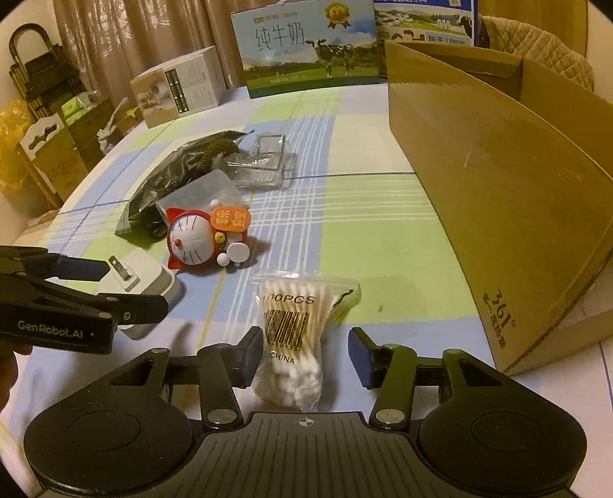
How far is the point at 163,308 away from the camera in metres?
0.167

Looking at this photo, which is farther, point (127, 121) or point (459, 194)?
point (127, 121)

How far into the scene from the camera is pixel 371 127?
35.5 cm

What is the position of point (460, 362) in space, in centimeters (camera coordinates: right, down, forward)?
(5.0, 3.1, 7.9)

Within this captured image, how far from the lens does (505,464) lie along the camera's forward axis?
0.035 meters

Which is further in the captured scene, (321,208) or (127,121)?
(127,121)

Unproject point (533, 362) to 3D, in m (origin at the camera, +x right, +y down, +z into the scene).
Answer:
(0.128, 0.054, 0.117)

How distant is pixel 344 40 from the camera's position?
0.420m

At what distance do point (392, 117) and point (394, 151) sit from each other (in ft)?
0.175

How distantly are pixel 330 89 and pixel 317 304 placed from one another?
50.7cm

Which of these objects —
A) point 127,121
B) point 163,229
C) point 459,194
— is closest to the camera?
point 459,194

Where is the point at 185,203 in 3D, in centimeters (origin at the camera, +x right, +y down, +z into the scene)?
(-10.9, -5.7, 24.3)

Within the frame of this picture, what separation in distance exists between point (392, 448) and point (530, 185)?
113 mm

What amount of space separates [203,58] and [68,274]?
0.492 meters

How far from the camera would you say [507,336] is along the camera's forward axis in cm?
12.5

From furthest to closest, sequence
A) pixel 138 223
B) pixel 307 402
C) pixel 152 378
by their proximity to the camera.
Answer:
pixel 138 223
pixel 307 402
pixel 152 378

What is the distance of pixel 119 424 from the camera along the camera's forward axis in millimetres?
47

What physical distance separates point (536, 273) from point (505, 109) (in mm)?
75

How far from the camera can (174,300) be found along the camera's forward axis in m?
0.211

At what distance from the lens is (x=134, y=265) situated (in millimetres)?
202

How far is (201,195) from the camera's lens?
24.8 centimetres

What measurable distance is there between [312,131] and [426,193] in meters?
0.198

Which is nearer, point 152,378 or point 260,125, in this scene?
point 152,378
